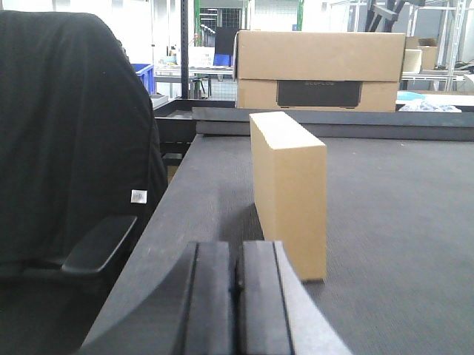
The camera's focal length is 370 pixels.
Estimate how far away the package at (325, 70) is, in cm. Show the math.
True size ≈ 46.5 cm
Edges: (235, 69), (400, 72)
Apparent size = √((400 − 235)² + (72 − 69)²) = 165 px
Depth = focal length × true size ÷ apparent size = 370 × 46.5 ÷ 165 = 104.3 cm
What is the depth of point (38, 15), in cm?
83.9
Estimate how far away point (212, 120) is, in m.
1.03
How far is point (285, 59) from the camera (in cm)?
101.1
